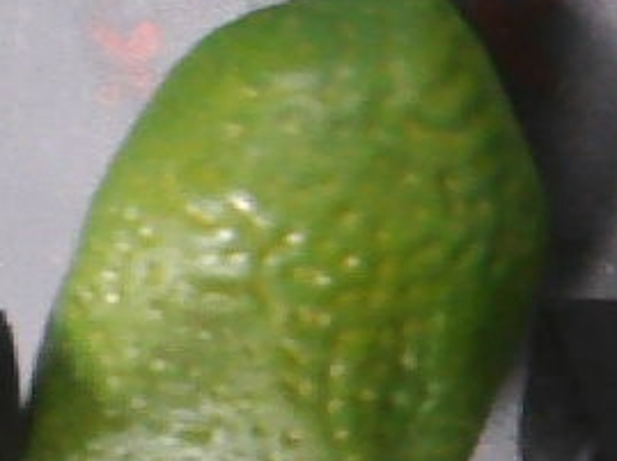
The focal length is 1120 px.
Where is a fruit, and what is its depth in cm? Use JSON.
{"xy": [278, 349], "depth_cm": 10.6}
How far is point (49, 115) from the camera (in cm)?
18.1
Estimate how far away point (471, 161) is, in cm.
10.8
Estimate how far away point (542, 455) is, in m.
0.105
